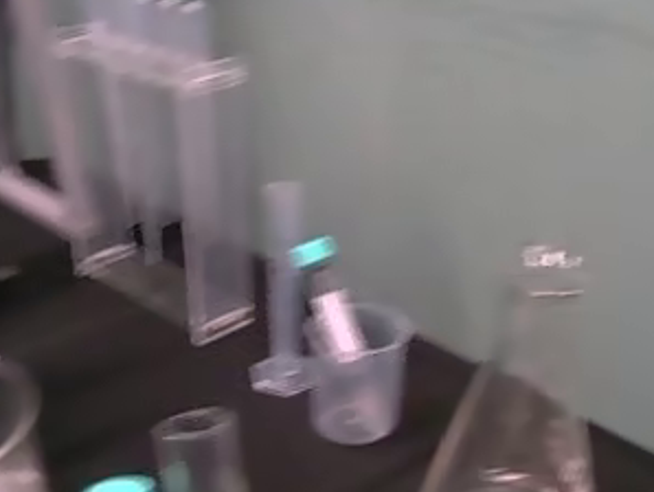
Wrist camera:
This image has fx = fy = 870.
[INFO] pixel (117, 295) depth: 0.700 m
[INFO] viewer distance to pixel (440, 446): 0.513 m
[INFO] pixel (646, 264) depth (from camera): 0.719 m
[INFO] depth at pixel (12, 264): 0.759 m
[INFO] pixel (440, 446)–pixel (117, 295) distance: 0.314 m
[INFO] pixel (615, 363) distance to camera: 0.766 m
[INFO] pixel (49, 216) camera depth: 0.844 m
[INFO] pixel (126, 394) camera range: 0.572 m
